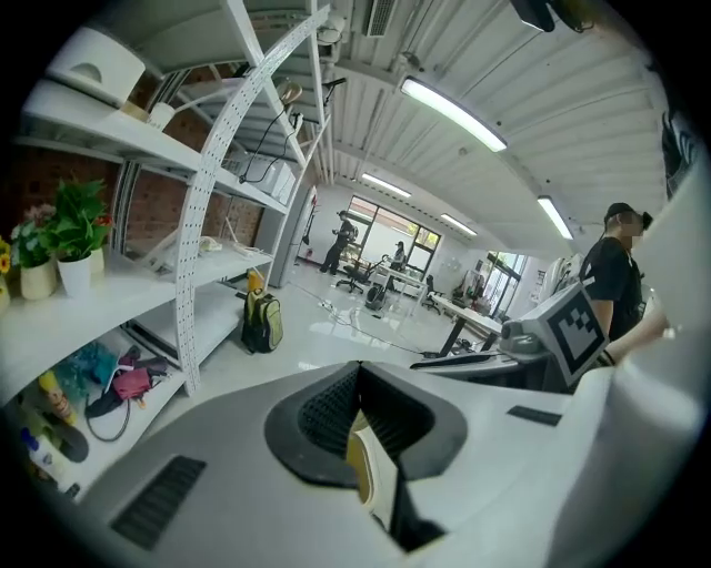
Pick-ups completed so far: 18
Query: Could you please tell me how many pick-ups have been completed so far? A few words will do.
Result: 18 pick-ups
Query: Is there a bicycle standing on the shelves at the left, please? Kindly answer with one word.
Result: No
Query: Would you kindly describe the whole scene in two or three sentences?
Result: A wide-angle camera looks past a gripper into a bright room with a white ribbed ceiling, long ceiling lights and a shiny pale floor. White metal shelves on the left hold potted plants and assorted items, with a backpack on the floor beside them. A person in a black cap and dark shirt stands on the right, and other people, desks and chairs can be seen near the windows at the back.
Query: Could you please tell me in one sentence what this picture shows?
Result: It is a fisheye view over a gripper's grey and black jaws, looking into a bright indoor workspace with white shelves, potted plants and several people.
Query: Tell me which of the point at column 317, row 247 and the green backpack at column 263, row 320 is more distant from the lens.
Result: The point at column 317, row 247
